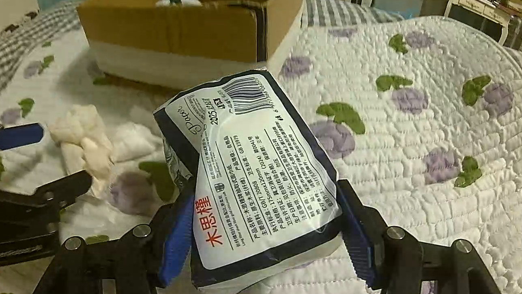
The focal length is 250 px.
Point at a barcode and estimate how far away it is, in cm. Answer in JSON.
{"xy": [245, 92], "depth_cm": 13.9}
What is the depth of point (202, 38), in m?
0.179
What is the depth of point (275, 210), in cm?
9.9
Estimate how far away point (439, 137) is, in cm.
20.8
